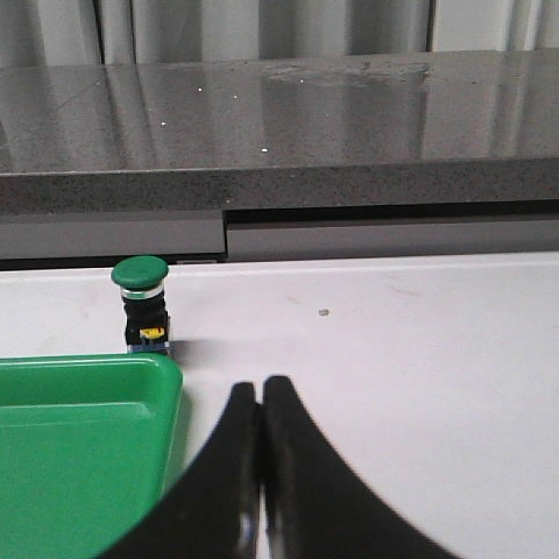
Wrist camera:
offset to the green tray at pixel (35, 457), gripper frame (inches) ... 5.4 to the left / 6.3 down / 7.4 forward
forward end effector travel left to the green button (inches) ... 10.4
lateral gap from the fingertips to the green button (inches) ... 3.3 to the left
